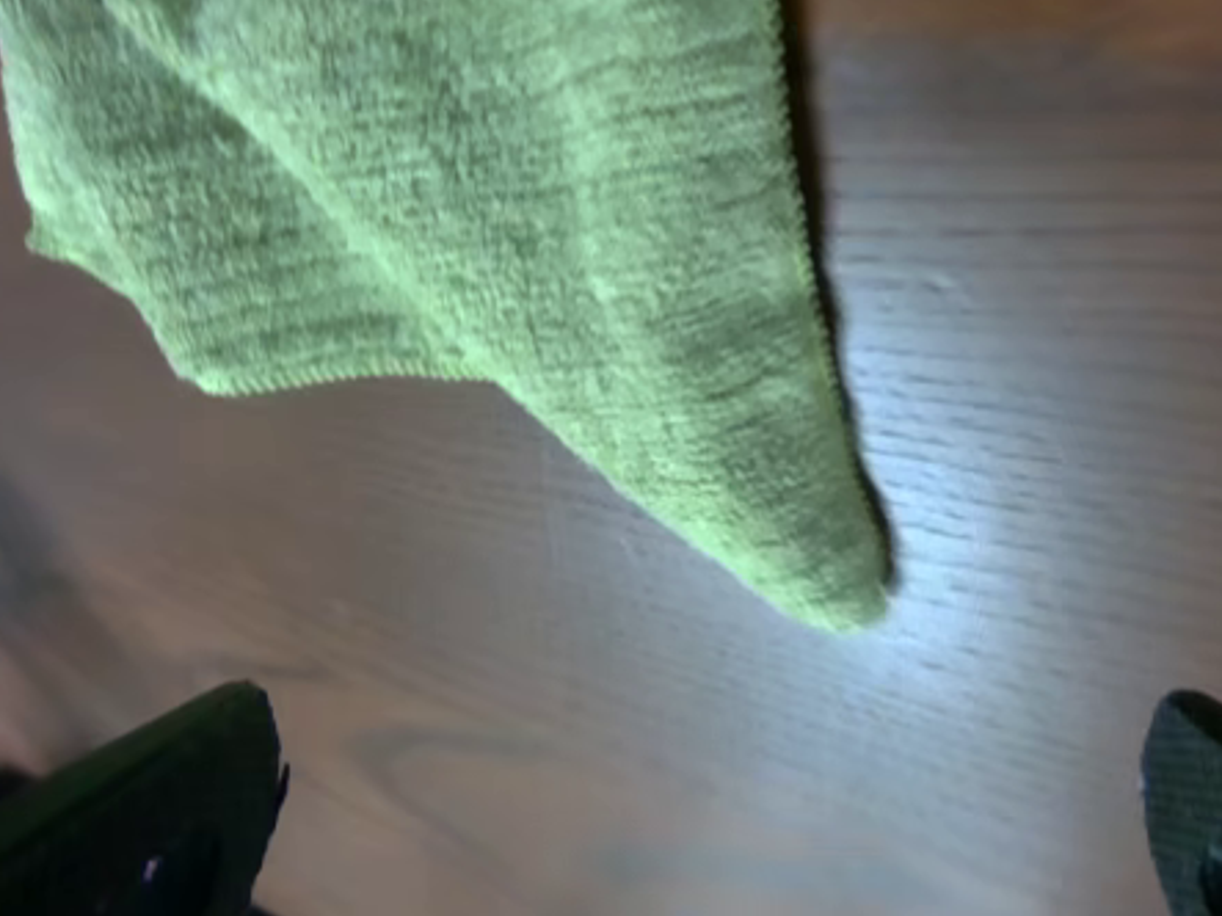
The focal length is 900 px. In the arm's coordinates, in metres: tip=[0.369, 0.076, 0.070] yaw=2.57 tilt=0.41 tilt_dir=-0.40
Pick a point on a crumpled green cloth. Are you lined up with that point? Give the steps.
Crumpled green cloth: at (437, 211)
Spot straight below the gripper: (882, 424)
Gap right in the picture ≈ -0.078 m
Gap up in the picture ≈ 0.034 m
Picture right, in the arm's axes = (cos(yaw), sin(yaw)) = (cos(2.57), sin(2.57)) = (-0.841, 0.541)
Picture up, in the arm's axes = (-sin(yaw), cos(yaw)) = (-0.541, -0.841)
Move = gap right × picture right + gap up × picture up = -0.078 × (-0.841, 0.541) + 0.034 × (-0.541, -0.841) = (0.047, -0.071) m
Goal = tip + move = (0.369, 0.076) + (0.047, -0.071) = (0.416, 0.005) m
Length of the move = √(0.047² + (-0.071)²) = 0.085 m
Lined up (within 0.02 m)? 0.085 ≥ 0.02, so no
